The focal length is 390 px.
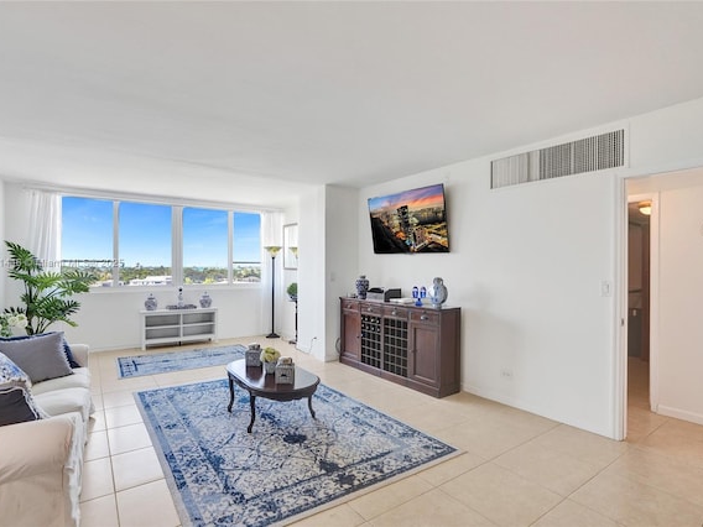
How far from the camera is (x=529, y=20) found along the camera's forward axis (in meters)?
1.79

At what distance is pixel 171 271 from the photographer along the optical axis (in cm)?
684

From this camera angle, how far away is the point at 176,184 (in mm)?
5710

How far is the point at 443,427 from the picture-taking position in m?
3.32

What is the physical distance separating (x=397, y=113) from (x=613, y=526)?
9.55ft

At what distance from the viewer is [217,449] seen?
2.93 meters

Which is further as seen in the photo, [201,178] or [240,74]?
[201,178]

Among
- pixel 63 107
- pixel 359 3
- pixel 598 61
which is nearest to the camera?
pixel 359 3

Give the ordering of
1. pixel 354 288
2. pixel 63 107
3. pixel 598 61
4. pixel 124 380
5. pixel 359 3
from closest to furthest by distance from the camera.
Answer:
pixel 359 3 < pixel 598 61 < pixel 63 107 < pixel 124 380 < pixel 354 288

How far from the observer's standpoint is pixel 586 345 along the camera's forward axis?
3256mm

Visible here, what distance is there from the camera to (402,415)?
3.59 metres

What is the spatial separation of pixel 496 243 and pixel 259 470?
9.87 feet

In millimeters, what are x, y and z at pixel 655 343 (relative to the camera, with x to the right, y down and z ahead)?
(3053, 801, 3803)

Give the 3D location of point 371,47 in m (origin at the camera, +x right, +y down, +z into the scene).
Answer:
(0.11, -1.15, 2.05)

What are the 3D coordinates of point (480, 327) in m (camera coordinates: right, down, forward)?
(1.40, 0.69, 4.14)

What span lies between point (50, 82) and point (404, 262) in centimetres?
391

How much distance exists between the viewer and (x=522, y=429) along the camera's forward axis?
10.7 ft

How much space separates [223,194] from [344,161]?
3.00 m

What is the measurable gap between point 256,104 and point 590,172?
2.78 m

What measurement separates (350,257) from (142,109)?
3459 millimetres

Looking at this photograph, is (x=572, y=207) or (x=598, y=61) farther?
(x=572, y=207)

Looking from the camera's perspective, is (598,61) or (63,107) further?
(63,107)

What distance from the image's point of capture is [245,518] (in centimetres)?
214
